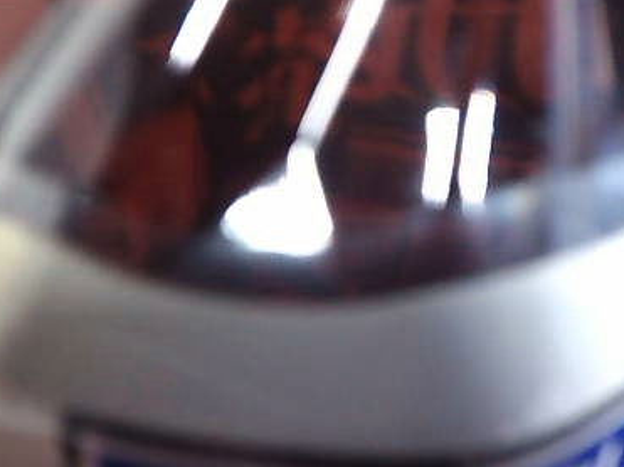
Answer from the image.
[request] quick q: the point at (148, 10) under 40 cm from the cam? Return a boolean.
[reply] true
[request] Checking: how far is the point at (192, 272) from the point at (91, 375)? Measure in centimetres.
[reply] Around 3.1 cm.
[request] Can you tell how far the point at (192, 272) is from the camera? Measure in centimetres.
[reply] Its depth is about 12.6 cm.
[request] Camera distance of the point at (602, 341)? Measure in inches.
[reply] Estimated at 6.1 in.
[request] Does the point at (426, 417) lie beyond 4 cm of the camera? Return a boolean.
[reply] true
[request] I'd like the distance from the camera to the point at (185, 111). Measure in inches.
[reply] The depth is 6.1 in.
